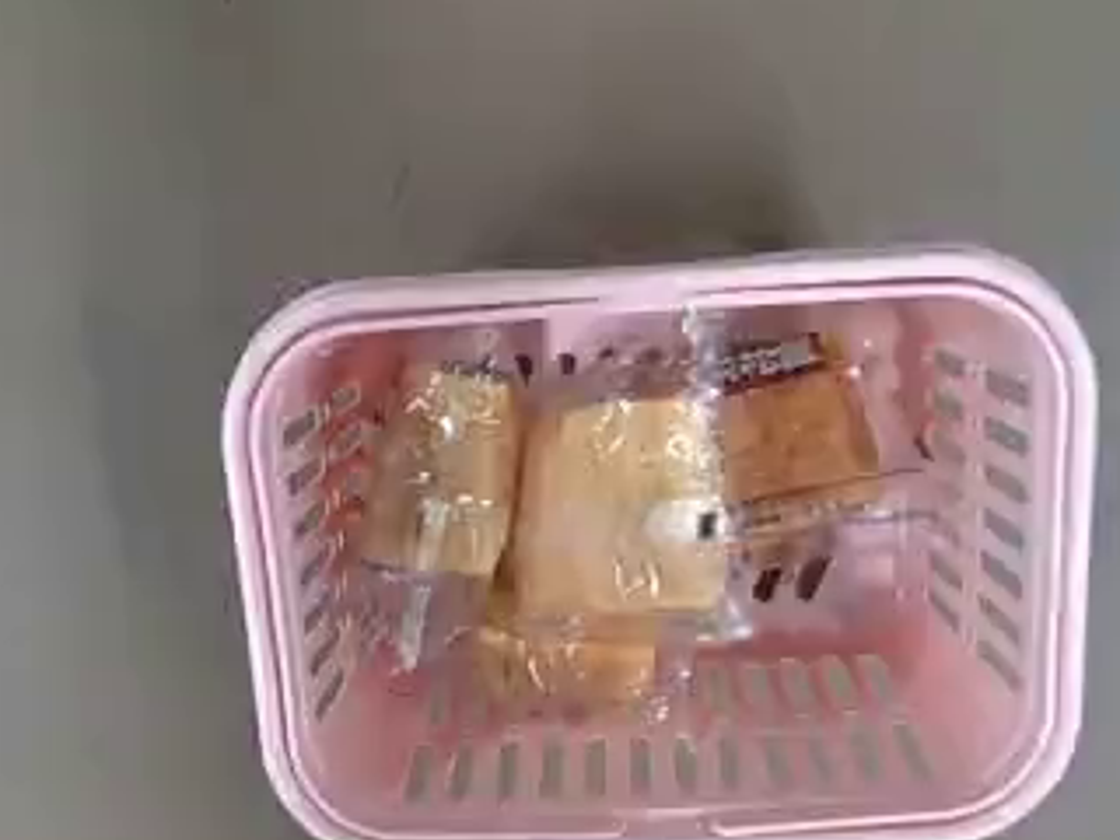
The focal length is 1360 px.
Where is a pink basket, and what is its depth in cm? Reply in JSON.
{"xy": [890, 715], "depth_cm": 53.4}
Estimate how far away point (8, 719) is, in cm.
63.3
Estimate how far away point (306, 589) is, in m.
0.477
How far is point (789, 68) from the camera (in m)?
0.535
